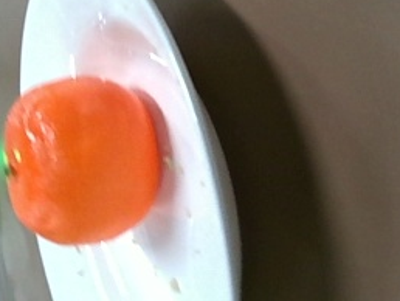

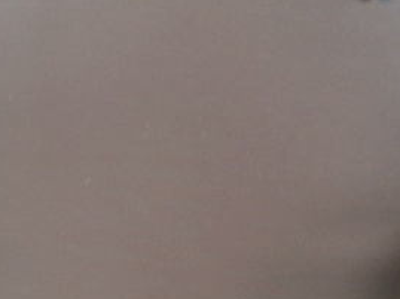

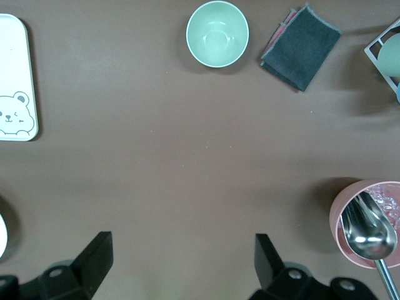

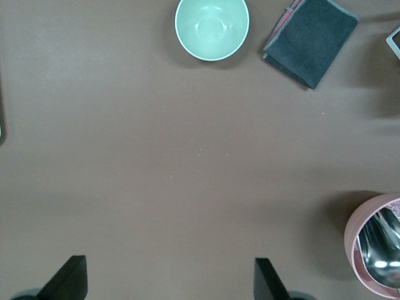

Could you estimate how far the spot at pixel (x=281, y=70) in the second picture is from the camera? 527 millimetres
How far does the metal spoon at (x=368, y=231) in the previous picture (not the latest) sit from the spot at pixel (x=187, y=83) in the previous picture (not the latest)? 505 millimetres
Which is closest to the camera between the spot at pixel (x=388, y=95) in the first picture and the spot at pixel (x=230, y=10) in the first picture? The spot at pixel (x=388, y=95) in the first picture
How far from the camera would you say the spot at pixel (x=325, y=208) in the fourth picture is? 570 millimetres
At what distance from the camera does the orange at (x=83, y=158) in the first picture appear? 215 millimetres
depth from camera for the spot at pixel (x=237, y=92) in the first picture 201 millimetres
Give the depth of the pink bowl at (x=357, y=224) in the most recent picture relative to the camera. 495 millimetres
